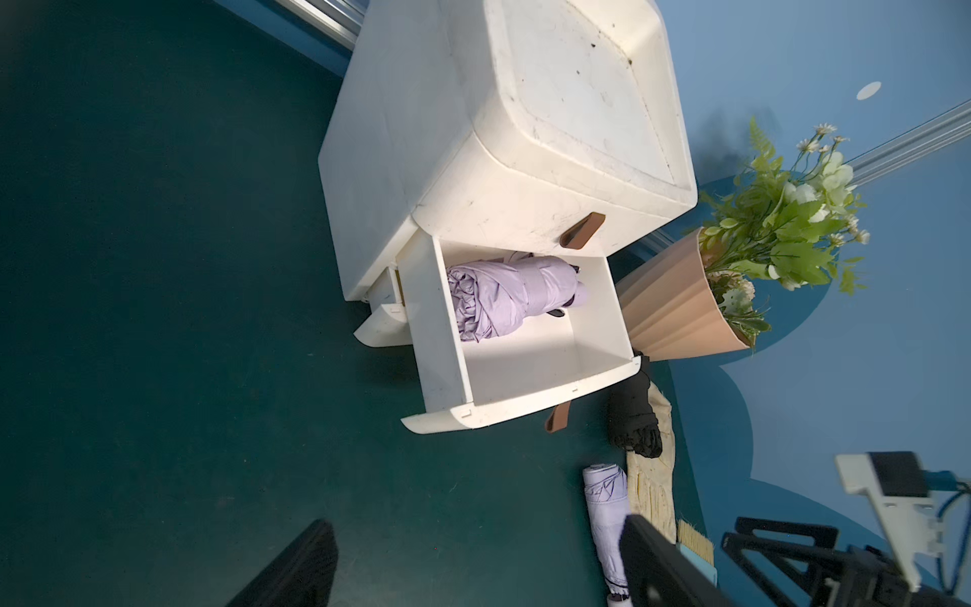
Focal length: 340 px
[request] Could you work out how far sideways the hand needs to shift to line up with the folded lilac umbrella at (x=505, y=300) (millimetres)? Just the number. Positive means right.
[reply] 21
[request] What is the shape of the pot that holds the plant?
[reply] The pot is tapered, with a wide opening, a narrower base and ridged sides.
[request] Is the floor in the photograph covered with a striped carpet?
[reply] No, the floor is a plain dark green surface.
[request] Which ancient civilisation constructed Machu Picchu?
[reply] Machu Picchu was constructed by the Inca civilisation.
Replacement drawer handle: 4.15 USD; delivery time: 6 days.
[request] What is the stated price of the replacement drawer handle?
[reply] 4.15 USD
[request] How much farther forward along the gripper's pointing direction is the folded lilac umbrella at (x=505, y=300) than the fingertips (millimetres)? Just the number.
[reply] 196
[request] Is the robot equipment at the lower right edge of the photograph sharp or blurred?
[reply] Somewhat blurred
